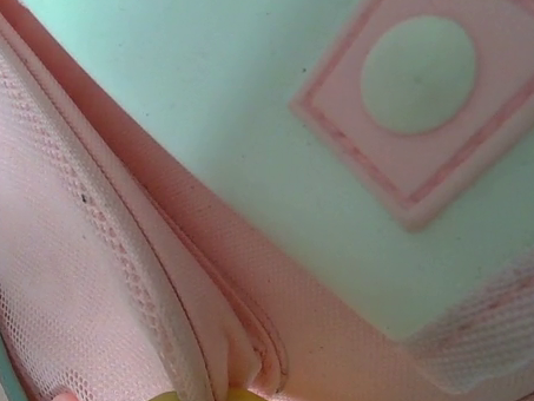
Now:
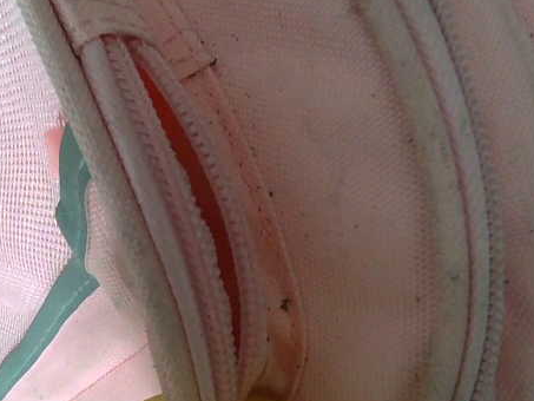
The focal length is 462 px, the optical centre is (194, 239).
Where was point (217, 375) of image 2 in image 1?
moved
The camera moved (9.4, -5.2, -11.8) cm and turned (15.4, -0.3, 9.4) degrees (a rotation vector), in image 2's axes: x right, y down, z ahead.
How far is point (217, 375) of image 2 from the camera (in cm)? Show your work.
Same point in image 1: it moved, so can't triangulate
Depth ≈ 7.1 cm
